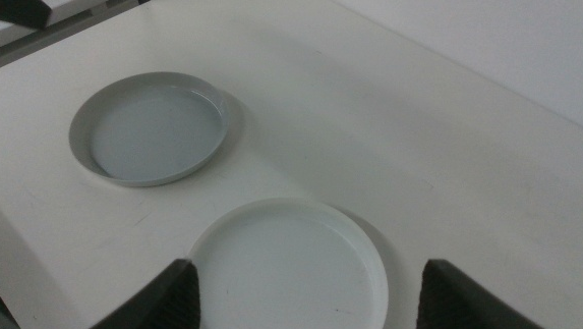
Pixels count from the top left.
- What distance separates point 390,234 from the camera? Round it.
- About 47 cm.
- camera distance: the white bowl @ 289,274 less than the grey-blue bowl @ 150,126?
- Yes.
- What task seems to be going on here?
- The gripper seems to be handling or moving round dishes on a table, though the exact task isn't clear.
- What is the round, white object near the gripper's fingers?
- It is a shallow white dish, like a plate or a low bowl.
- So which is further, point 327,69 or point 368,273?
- Point 327,69.
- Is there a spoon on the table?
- No, there's no spoon in view.
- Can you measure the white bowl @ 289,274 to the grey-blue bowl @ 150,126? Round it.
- About 27 cm.
